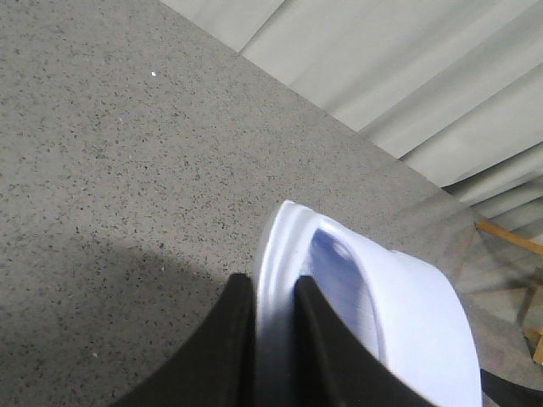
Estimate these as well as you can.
Operator: Depth estimate for the point at (461, 169), please. (Unit: inches) Answer in a sentence.
Robot: The camera's distance to the point at (461, 169) comes out to 32.7in.
Operator: If you measured straight from the point at (439, 265) to the point at (461, 169) with a ruler, what would you get, in inches? Answer in a sentence.
Robot: The point at (439, 265) and the point at (461, 169) sit about 9.5in from each other.
Operator: From this vantage point, how far off is the point at (297, 180), in inches? Answer in a sentence.
Robot: From where the picture was taken, the point at (297, 180) is about 19.6in away.
Operator: If you measured from the camera, how much farther would the point at (169, 329) be than the point at (198, 381), in inches? Answer in a sentence.
Robot: From the camera, the point at (169, 329) is more distant than the point at (198, 381) by 8.8in.
Operator: The point at (525, 50) and the point at (198, 381): distance, in inches? Answer in a sentence.
Robot: The 3D distance between the point at (525, 50) and the point at (198, 381) comes to 26.9in.
Operator: Along the viewing direction, how far away is the point at (439, 265), in inches? Answer in a sentence.
Robot: The camera's distance to the point at (439, 265) comes out to 26.9in.
Operator: How far from the camera would you say the point at (449, 80) is, in inches? Answer in a sentence.
Robot: Seen from the camera, the point at (449, 80) lies at a depth of 25.7in.
Operator: Camera-to-point at (525, 50) range, in inches? Answer in a sentence.
Robot: In this image, the depth of the point at (525, 50) is roughly 23.5in.
